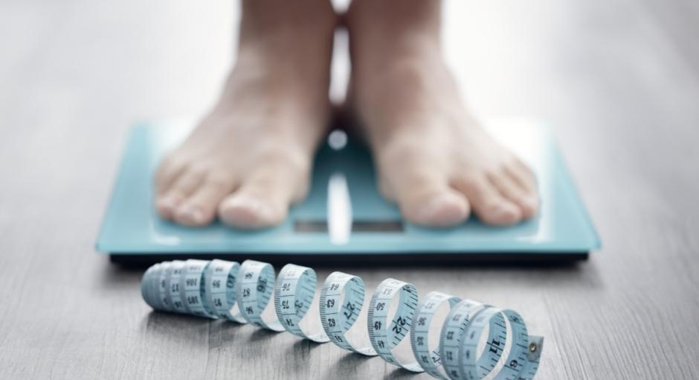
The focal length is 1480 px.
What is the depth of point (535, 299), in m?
0.872
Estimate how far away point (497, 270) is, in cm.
89.9
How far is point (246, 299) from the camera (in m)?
0.834
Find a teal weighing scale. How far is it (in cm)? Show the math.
Position in the image: (349, 212)
Endpoints: (107, 212), (587, 216)
Size in pixels = sqrt((587 - 107)^2 + (216 - 212)^2) = 480 px
Physical size: about 30.0 cm
Distance from the camera = focal length * physical size / size in pixels = 1480 * 30.0 / 480 = 92.5 cm
